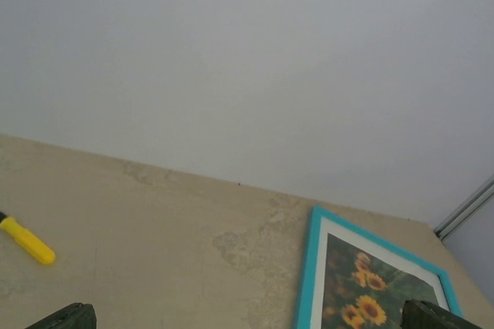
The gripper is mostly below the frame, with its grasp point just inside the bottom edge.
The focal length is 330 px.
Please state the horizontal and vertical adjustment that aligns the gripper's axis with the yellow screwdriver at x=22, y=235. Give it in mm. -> Left: 274 mm / down: 135 mm
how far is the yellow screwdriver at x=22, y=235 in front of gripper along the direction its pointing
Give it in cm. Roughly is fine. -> 27 cm
